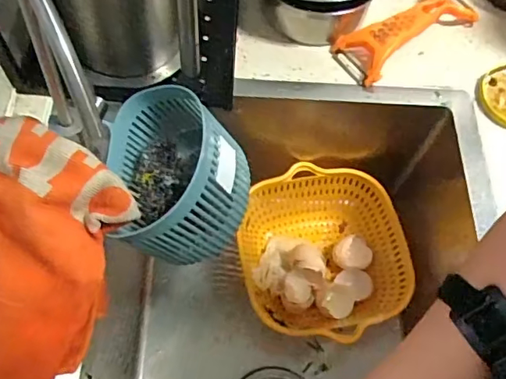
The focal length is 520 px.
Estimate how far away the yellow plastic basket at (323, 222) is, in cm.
65.5
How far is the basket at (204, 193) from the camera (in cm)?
52.1
